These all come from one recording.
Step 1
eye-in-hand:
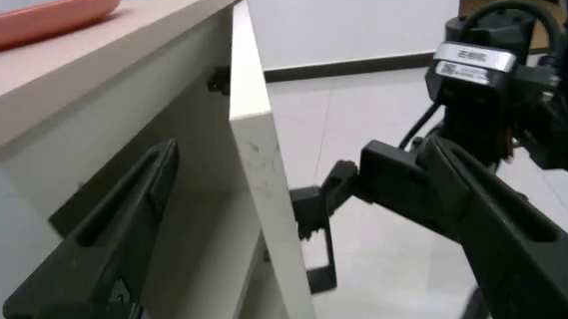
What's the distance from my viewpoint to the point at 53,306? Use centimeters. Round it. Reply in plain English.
Estimated at 6 centimetres.
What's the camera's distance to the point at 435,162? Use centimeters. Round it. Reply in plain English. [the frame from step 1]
I'd say 12 centimetres.
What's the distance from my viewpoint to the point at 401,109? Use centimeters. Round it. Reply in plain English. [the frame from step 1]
It's roughly 152 centimetres from the lens.
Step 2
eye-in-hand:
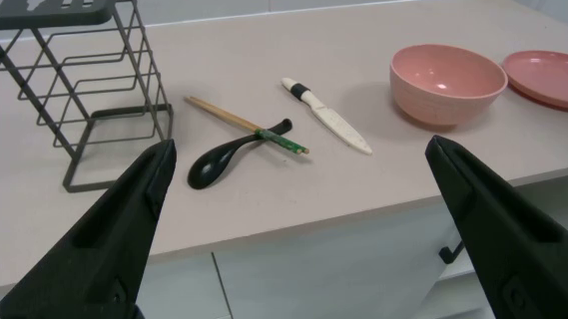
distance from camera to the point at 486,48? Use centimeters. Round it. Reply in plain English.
The point at 486,48 sits about 65 centimetres away.
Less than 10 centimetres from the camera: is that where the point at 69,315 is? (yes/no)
Yes.
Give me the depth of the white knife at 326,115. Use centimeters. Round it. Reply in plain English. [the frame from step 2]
Depth: 47 centimetres.
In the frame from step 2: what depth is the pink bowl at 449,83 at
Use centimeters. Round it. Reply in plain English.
Depth: 50 centimetres.
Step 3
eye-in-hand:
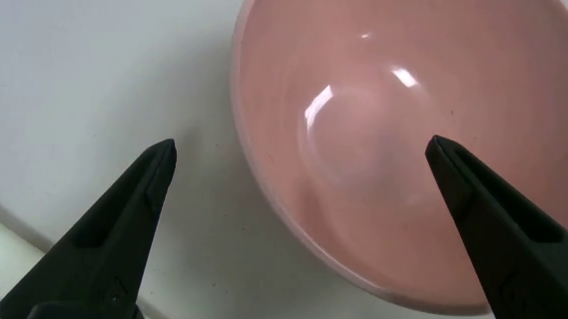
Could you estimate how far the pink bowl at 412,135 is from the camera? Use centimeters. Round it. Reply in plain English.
That's 19 centimetres.
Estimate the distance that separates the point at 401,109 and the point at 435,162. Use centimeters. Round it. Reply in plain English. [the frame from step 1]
Roughly 150 centimetres in a straight line.
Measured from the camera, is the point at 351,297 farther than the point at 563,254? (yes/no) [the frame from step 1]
Yes.
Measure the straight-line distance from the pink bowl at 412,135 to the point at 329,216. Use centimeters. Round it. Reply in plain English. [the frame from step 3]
It's about 7 centimetres.
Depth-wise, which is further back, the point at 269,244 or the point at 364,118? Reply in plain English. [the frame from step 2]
The point at 364,118 is further away.
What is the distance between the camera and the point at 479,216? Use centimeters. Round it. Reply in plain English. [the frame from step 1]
Maybe 9 centimetres.
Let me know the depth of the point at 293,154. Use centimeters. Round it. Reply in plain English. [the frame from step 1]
That's 138 centimetres.
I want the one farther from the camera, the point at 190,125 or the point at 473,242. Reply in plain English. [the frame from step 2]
The point at 190,125 is farther.
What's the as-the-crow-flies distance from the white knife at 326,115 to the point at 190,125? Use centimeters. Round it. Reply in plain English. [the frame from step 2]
Roughly 20 centimetres in a straight line.
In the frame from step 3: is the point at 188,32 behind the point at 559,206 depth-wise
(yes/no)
Yes.
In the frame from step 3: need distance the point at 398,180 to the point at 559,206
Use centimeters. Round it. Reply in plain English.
Somewhere around 7 centimetres.
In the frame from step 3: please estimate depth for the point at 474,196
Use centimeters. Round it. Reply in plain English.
It's roughly 10 centimetres from the lens.
